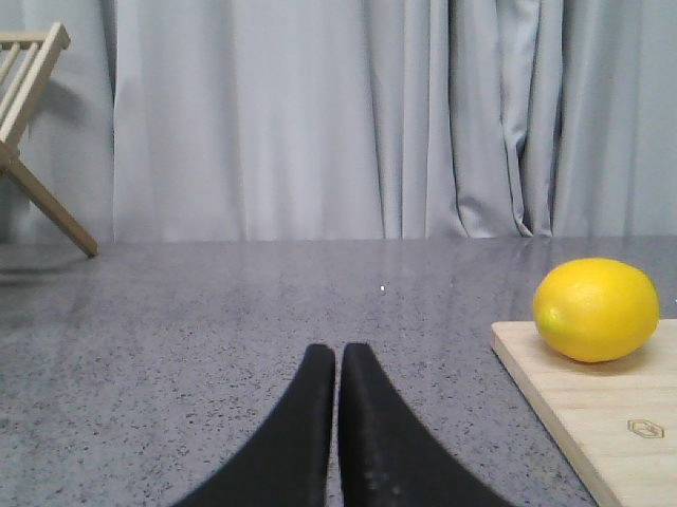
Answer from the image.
| closer one (the point at 325,322, the point at 575,18) | the point at 325,322 |
| distance between the point at 383,363 and the point at 325,322 | 87 millimeters |
| closer: the point at 383,363 or the point at 382,132 | the point at 383,363 |
| further back: the point at 437,455 or the point at 625,241 | the point at 625,241 |
| the point at 325,45 depth | 670 millimeters |
